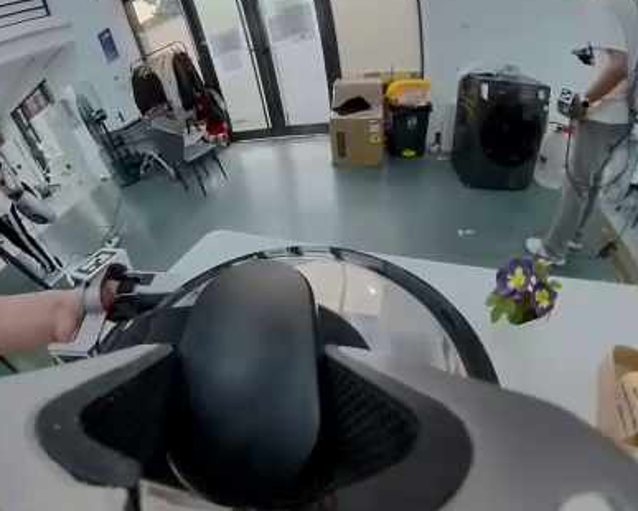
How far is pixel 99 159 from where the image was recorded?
273.0 cm

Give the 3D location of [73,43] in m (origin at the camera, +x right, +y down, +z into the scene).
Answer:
(-3.330, -3.103, 1.662)

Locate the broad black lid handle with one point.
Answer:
(248, 358)

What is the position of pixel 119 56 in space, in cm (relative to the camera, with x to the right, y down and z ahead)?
(-245.1, -263.9, 195.0)

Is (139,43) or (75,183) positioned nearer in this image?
(139,43)

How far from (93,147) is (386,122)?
4.142 meters

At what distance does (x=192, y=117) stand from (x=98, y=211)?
5.619ft

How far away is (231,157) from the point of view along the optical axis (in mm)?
2768

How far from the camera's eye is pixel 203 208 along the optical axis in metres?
2.064

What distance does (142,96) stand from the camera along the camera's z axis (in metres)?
2.170

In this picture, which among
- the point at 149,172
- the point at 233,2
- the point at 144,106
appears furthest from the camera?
the point at 149,172

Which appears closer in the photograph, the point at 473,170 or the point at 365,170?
the point at 473,170

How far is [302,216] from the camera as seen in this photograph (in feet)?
6.156

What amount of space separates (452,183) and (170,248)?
92.42 inches

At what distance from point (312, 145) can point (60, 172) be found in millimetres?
5153

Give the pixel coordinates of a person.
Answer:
(602, 83)

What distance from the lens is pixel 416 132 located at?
216.9 centimetres

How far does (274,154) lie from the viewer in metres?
2.673

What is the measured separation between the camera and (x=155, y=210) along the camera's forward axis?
7.005 ft
